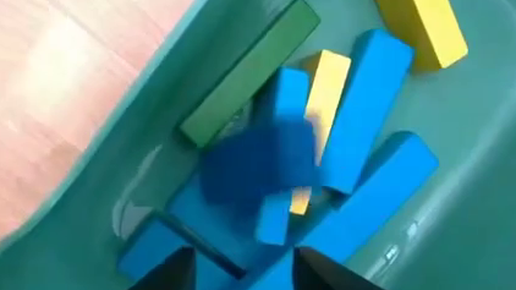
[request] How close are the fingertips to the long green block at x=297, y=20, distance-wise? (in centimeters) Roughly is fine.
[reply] It's 12cm.
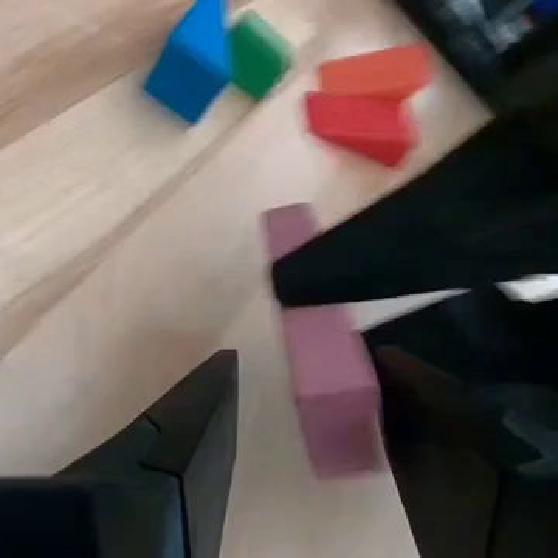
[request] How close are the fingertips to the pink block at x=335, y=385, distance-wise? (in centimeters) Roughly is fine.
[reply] It's 2cm.
